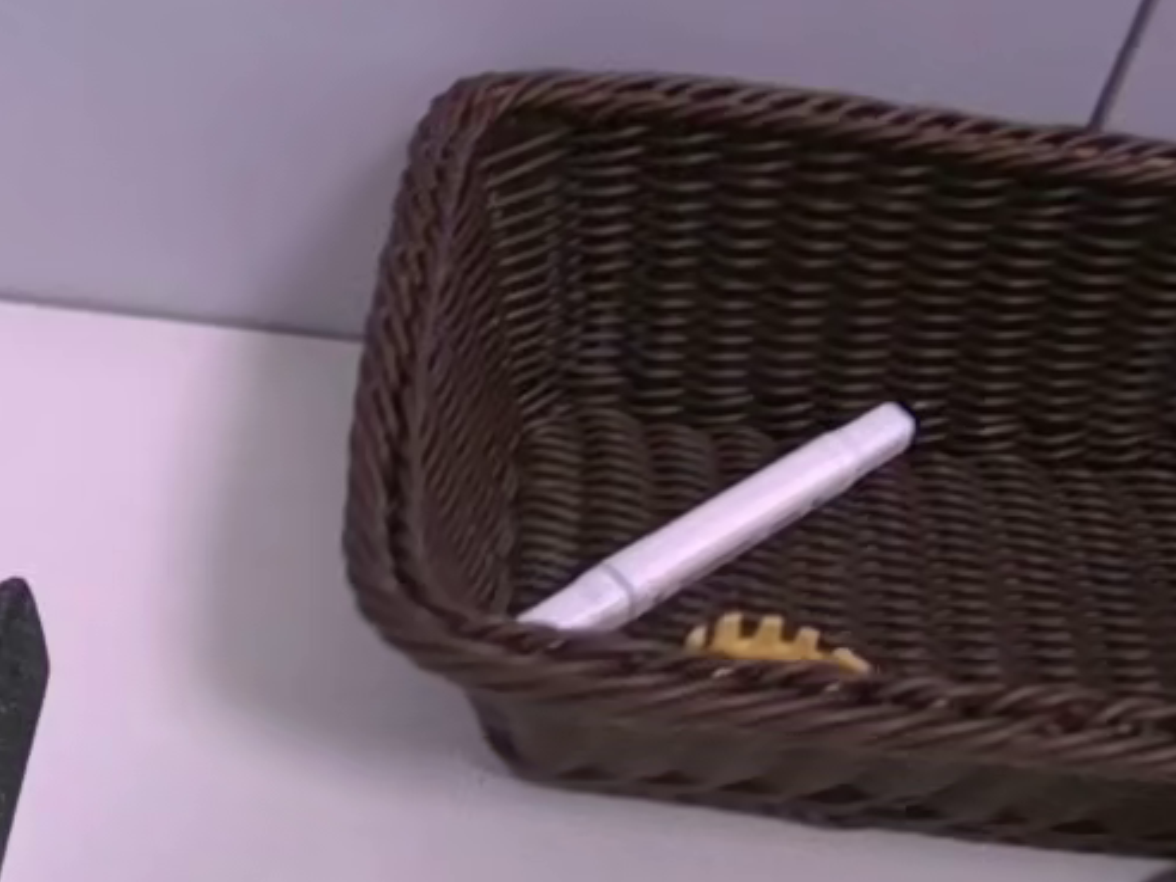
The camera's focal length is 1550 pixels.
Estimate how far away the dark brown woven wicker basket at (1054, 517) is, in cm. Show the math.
Actual span ≈ 19.1 cm
Endpoints: (1012, 840), (1106, 134)
Span in the image = sqrt((1106 - 1012)^2 + (840 - 134)^2) = 712 px
Depth = focal length * actual span / span in the image = 1550 * 19.1 / 712 = 41.6 cm
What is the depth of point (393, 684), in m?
0.427
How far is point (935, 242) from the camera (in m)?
0.430
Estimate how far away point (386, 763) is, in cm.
41.1
